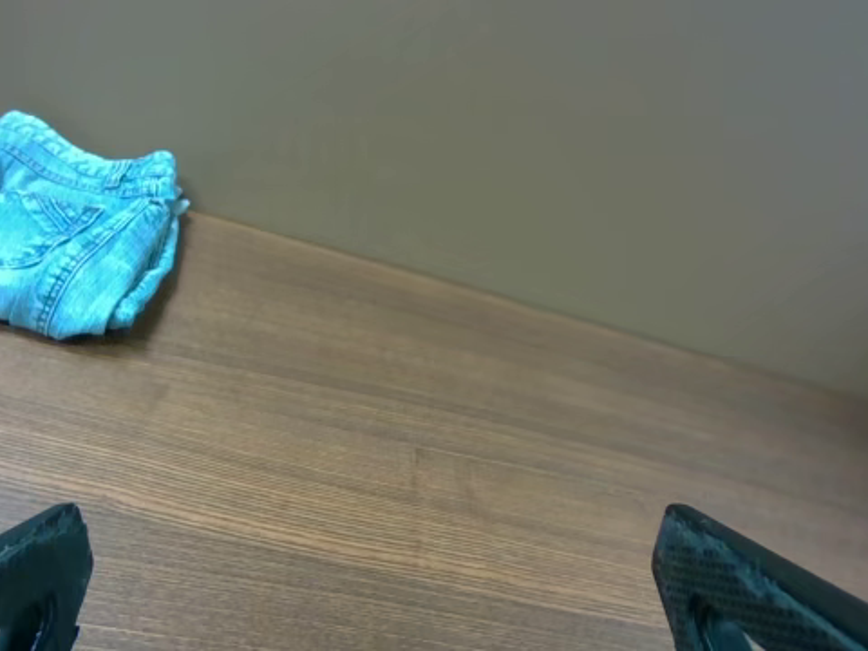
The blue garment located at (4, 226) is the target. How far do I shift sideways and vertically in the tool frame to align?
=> left: 269mm; down: 48mm
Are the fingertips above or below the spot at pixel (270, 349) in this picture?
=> below
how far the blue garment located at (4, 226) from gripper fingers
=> 434mm
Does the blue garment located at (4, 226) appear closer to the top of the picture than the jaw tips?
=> yes
